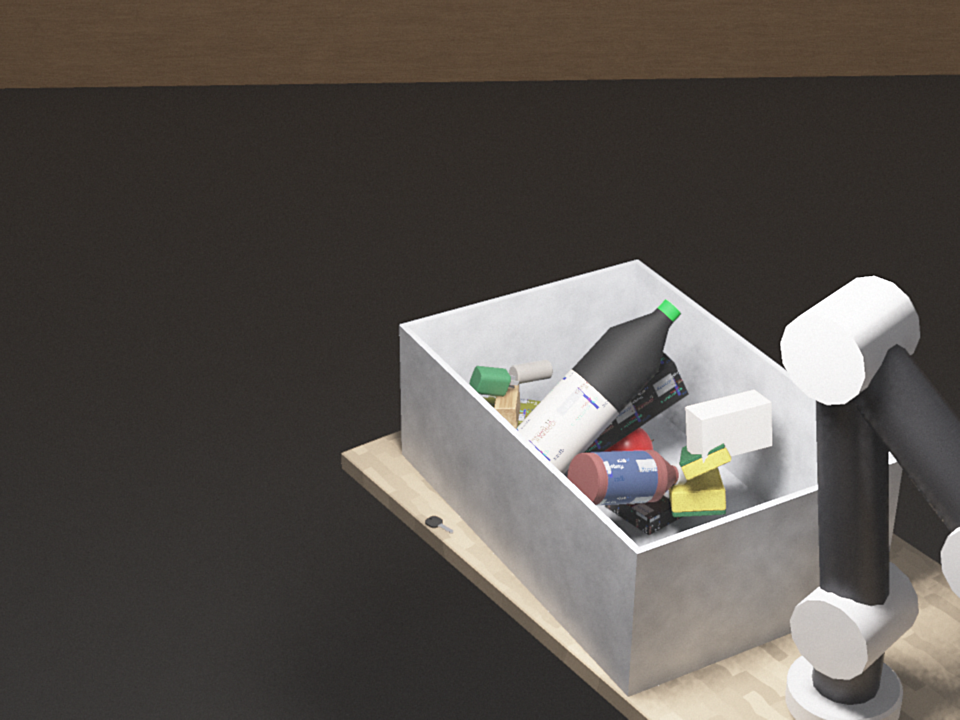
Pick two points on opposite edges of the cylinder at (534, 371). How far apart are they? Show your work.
Real size ~ 6.2 cm
Edges: (511, 375), (552, 368)
Apparent size = sqrt((552 - 511)**2 + (375 - 368)**2) = 42 px
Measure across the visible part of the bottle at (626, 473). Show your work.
Real size ~ 6.8 cm
Edges: (625, 451), (628, 503)
Apparent size = sqrt((628 - 625)**2 + (503 - 451)**2) = 52 px
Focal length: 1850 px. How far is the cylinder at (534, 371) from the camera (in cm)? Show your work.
Distance = focal length * real size / apparent size = 1850 * 6.2 / 42 = 273.1 cm
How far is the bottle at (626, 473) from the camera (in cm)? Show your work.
Distance = focal length * real size / apparent size = 1850 * 6.8 / 52 = 241.9 cm
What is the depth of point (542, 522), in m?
2.342
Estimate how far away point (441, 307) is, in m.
4.677
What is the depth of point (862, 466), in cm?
204.3
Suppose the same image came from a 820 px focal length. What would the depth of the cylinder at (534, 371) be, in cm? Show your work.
Distance = focal length * real size / apparent size = 820 * 6.2 / 42 = 121.0 cm
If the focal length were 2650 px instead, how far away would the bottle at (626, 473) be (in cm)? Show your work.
Distance = focal length * real size / apparent size = 2650 * 6.8 / 52 = 346.5 cm
